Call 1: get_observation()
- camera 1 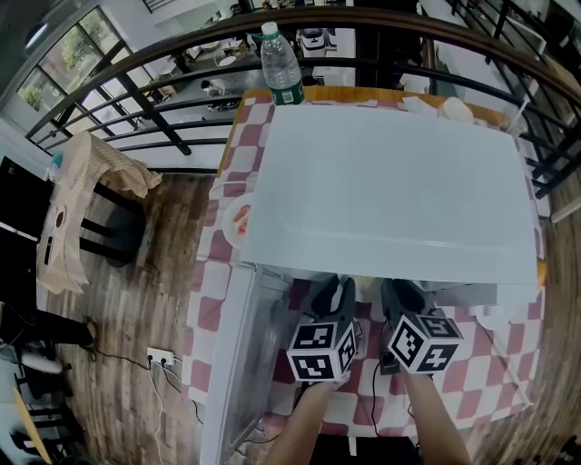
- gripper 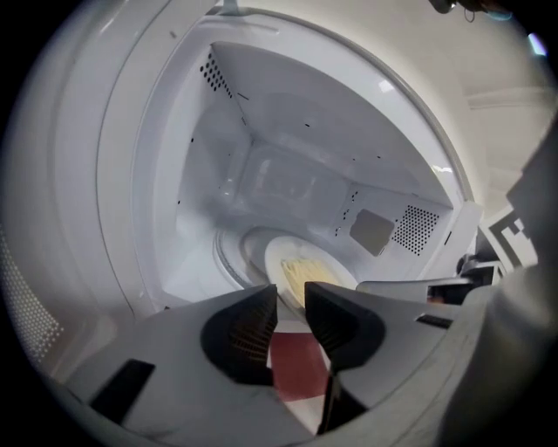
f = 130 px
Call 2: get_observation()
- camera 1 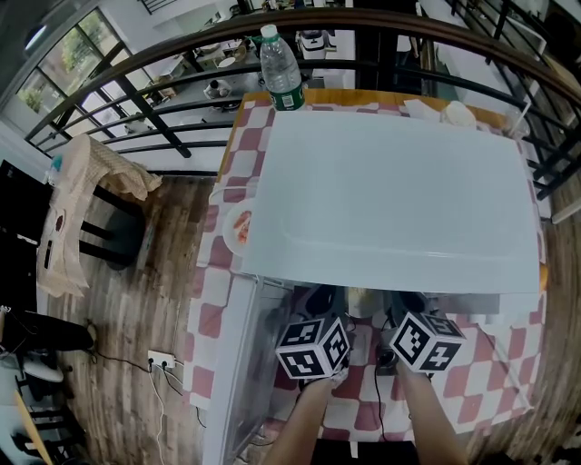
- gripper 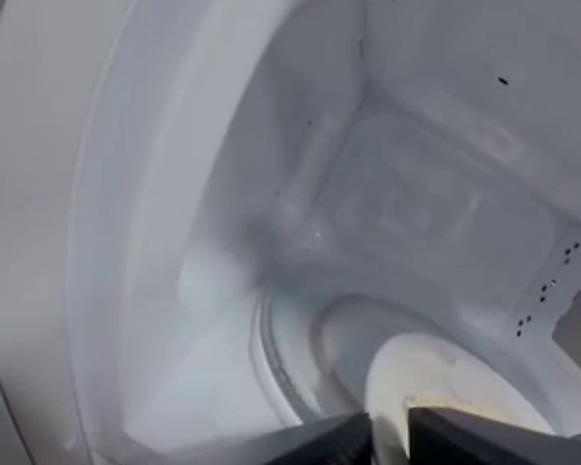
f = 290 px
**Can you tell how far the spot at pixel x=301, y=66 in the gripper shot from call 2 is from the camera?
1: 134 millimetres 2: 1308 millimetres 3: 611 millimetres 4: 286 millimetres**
1

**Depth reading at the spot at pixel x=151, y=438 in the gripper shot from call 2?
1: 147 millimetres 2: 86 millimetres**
2

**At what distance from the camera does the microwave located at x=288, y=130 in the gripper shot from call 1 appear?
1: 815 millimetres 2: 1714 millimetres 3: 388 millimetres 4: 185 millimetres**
4

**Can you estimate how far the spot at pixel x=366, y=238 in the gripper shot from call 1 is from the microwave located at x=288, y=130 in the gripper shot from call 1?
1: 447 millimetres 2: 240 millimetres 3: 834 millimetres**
2

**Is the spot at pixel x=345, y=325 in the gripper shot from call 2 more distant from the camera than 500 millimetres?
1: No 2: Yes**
1

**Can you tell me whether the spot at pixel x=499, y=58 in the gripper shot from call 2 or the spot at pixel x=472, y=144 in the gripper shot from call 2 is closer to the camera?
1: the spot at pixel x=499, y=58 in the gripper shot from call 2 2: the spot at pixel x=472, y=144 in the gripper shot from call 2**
1

